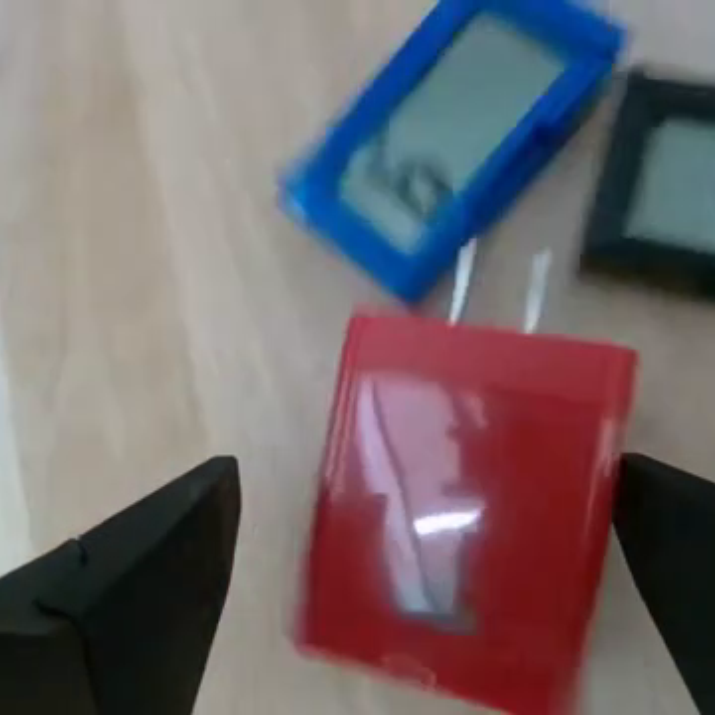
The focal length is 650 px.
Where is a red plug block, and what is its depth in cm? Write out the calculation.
Position in the image: (479, 414)
Edge pixels: (320, 487), (606, 536)
Size in pixels = √((606 - 320)² + (536 - 487)²) = 290 px
True size ≈ 4.2 cm
Depth = focal length · true size / size in pixels = 650 · 4.2 / 290 = 9.4 cm
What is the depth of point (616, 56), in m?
0.113
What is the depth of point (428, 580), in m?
0.093
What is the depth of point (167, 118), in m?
0.152
